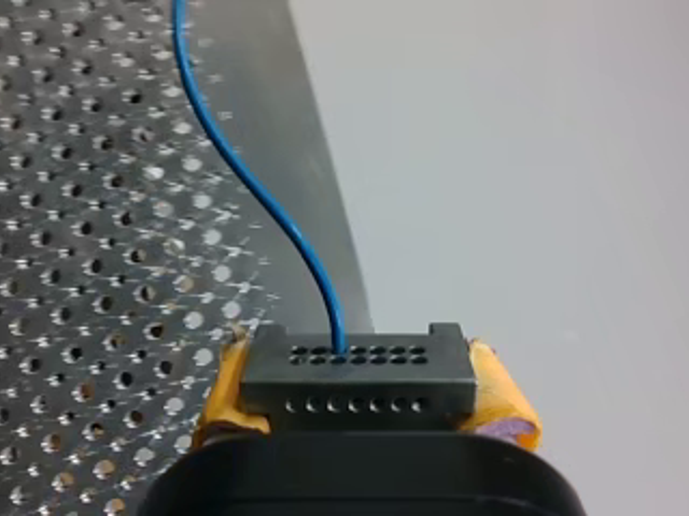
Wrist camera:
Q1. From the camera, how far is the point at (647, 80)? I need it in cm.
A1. 39.6 cm.

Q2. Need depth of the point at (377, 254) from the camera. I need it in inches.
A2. 14.2 in.

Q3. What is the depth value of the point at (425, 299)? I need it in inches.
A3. 14.5 in.

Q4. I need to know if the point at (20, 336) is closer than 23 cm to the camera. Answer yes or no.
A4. No.

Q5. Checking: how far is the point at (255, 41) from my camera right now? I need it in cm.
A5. 35.1 cm.

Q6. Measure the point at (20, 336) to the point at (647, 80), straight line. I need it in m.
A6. 0.380 m.

